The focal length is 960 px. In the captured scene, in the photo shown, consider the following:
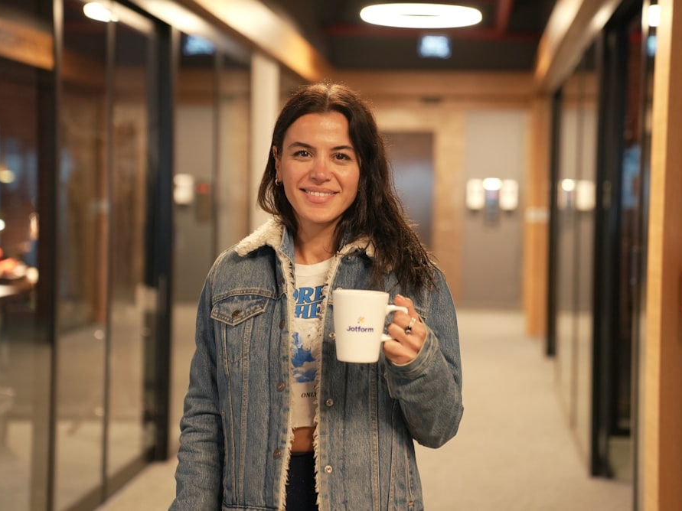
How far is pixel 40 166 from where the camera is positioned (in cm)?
401

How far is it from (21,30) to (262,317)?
243cm

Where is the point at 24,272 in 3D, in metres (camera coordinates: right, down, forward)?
(-1.29, 0.07, 3.91)

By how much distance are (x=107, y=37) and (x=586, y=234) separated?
3.32m

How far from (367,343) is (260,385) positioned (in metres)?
0.33

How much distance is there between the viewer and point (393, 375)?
1.68 meters

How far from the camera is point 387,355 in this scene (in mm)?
1638

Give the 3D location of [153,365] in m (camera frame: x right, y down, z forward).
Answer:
(-1.11, 0.65, 5.68)

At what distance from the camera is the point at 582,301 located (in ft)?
20.9

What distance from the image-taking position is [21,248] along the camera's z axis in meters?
3.88

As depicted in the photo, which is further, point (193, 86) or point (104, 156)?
point (193, 86)

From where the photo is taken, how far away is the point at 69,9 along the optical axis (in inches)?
170

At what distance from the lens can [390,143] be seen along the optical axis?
87.2 inches

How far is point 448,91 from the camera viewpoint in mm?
12915

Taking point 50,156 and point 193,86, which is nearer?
point 50,156

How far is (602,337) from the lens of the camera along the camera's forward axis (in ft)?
18.1

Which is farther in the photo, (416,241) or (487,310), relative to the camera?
(487,310)

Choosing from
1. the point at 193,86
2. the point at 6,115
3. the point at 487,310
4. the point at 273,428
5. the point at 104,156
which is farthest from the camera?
the point at 487,310

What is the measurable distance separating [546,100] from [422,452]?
21.4ft

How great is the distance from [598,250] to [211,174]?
262cm

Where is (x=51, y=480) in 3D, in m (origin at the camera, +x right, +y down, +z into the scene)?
(-1.29, 1.00, 4.27)

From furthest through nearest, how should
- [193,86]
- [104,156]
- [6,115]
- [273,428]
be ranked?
1. [193,86]
2. [104,156]
3. [6,115]
4. [273,428]

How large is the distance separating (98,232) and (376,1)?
3952 mm
